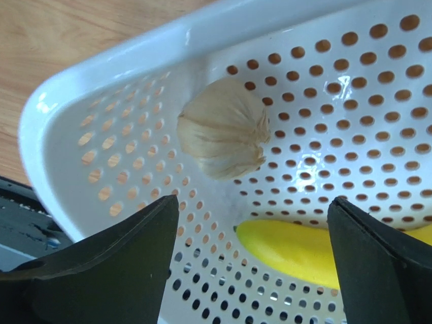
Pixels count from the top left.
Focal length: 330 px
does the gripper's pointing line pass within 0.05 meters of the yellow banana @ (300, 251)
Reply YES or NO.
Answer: NO
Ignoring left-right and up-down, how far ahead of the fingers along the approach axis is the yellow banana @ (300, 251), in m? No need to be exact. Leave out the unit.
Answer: 0.01
